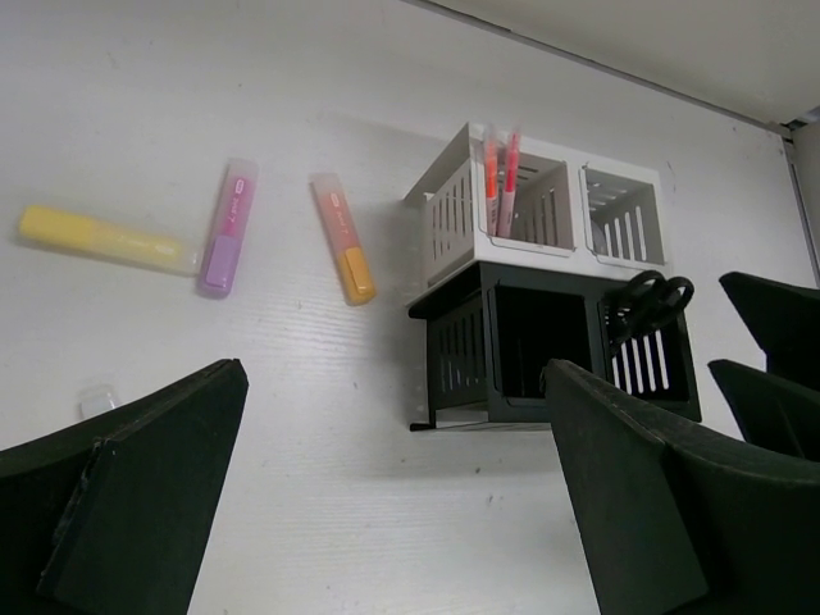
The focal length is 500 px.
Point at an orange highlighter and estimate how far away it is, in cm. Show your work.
Location: (328, 192)
Edges: (322, 173), (364, 302)
Span in pixels = sqrt((364 - 322)^2 + (302 - 173)^2) = 136 px
True span: about 12.2 cm
Depth = focal length * true span / span in pixels = 500 * 12.2 / 136 = 44.9 cm
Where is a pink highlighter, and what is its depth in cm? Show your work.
Location: (221, 263)
Edges: (214, 224), (243, 232)
Span in pixels = sqrt((243 - 214)^2 + (232 - 224)^2) = 30 px
True span: about 2.3 cm
Depth = focal length * true span / span in pixels = 500 * 2.3 / 30 = 38.3 cm
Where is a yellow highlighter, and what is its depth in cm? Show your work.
Location: (64, 229)
Edges: (107, 256), (114, 224)
Span in pixels = sqrt((114 - 107)^2 + (256 - 224)^2) = 33 px
True span: about 2.4 cm
Depth = focal length * true span / span in pixels = 500 * 2.4 / 33 = 36.4 cm
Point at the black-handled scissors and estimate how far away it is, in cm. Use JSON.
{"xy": [650, 301], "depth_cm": 37.1}
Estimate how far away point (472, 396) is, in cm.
34.0
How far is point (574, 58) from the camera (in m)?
0.632
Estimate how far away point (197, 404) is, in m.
0.118
